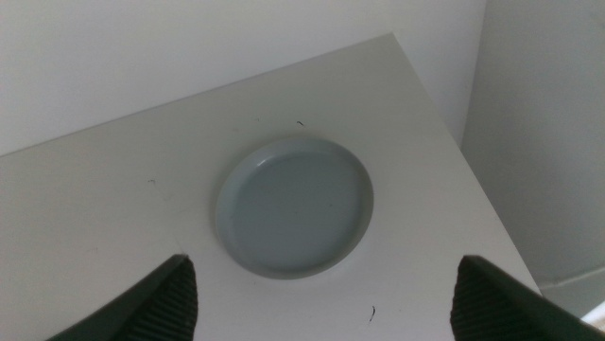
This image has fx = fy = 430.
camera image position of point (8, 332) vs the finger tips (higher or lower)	Lower.
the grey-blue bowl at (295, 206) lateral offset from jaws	Left by 1.4 cm.
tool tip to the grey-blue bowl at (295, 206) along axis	35.7 cm.
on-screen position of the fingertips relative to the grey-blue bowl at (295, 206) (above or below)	Below.
